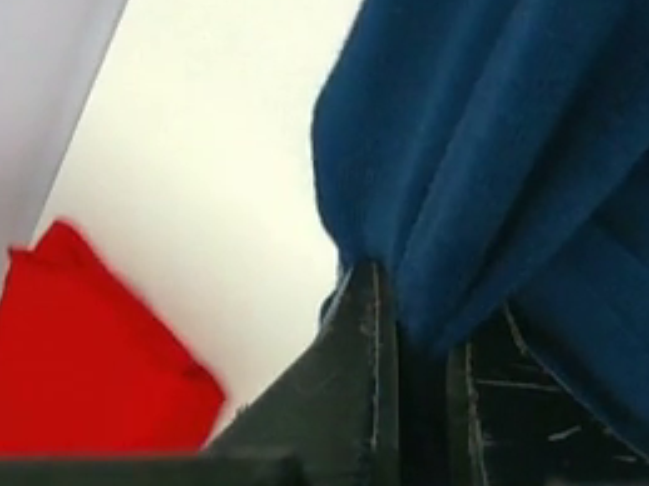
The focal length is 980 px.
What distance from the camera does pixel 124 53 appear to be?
73.0 centimetres

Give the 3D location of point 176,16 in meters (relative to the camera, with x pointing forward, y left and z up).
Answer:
(0.701, 0.104, 0.163)

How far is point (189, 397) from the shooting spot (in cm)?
63.7

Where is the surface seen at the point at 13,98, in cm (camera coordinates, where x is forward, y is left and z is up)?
(72.7, 22.3, 10.6)

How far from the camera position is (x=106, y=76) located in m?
0.740

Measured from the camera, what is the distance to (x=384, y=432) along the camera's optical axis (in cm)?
8.7

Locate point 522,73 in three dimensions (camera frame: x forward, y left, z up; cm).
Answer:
(10.7, -2.2, 1.9)

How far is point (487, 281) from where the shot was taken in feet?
0.382

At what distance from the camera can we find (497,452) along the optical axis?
0.260 feet

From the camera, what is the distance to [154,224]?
70.7 centimetres

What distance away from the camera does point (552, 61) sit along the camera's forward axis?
106 millimetres

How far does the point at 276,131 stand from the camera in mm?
647
